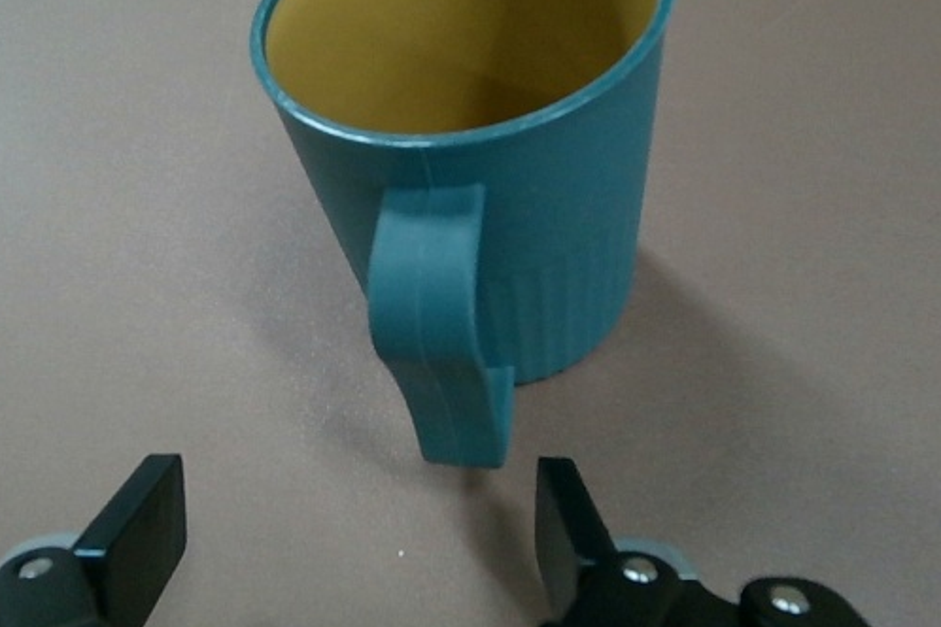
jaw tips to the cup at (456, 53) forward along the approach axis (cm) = 3.7
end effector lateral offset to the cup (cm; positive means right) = +2.4
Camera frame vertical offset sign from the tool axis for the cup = up
